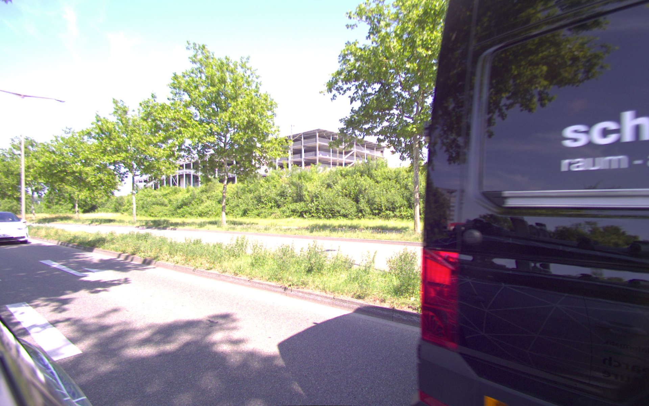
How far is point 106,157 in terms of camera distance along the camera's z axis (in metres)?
30.9

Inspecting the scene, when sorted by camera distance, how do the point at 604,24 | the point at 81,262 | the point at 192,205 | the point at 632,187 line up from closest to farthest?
the point at 632,187 → the point at 604,24 → the point at 81,262 → the point at 192,205

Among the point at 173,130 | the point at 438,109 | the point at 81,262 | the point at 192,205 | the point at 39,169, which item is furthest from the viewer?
the point at 192,205

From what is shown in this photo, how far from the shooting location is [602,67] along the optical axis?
1.18 meters

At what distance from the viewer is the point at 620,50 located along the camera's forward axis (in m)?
1.16

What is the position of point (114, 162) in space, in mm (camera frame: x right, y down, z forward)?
(-18906, -3534, 31121)

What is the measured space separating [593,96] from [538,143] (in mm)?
219

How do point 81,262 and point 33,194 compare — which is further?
point 33,194

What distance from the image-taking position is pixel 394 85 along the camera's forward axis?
1722 mm

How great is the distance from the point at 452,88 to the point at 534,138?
1.26ft

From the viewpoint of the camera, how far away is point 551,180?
1.24 metres

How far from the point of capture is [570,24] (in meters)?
1.24

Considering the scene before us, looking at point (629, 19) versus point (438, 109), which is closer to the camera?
point (629, 19)

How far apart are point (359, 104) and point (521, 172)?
904 mm

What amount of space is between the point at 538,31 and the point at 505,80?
21cm

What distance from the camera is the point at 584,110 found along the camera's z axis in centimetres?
107

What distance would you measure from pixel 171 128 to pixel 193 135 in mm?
3757

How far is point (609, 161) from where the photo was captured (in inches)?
44.5

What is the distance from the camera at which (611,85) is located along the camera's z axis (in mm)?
1159

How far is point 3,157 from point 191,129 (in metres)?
47.3

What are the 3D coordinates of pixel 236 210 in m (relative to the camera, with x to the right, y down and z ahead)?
(-10.04, 1.08, 40.76)

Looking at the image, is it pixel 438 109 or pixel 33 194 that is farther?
pixel 33 194

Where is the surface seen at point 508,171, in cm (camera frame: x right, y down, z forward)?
(75, -12, 133)
